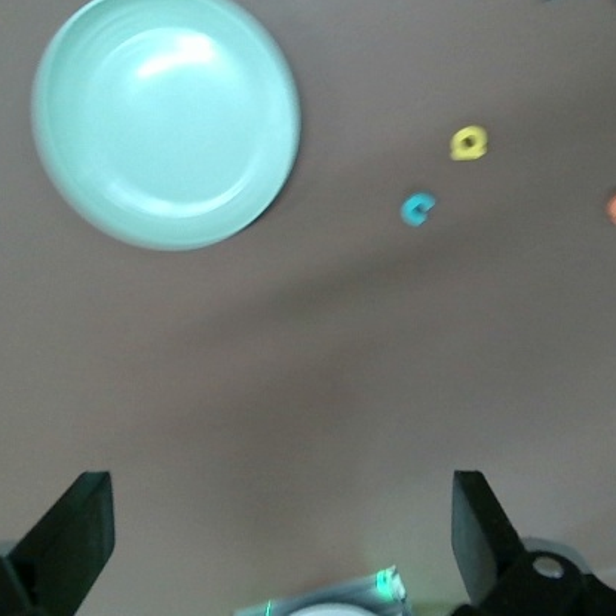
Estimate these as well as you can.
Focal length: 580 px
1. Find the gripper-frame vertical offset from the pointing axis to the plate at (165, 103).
The gripper should go 165 millimetres up.
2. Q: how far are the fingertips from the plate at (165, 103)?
Around 362 millimetres to the plate at (165, 103).
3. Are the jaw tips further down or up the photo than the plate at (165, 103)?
The jaw tips are further down in the photo.
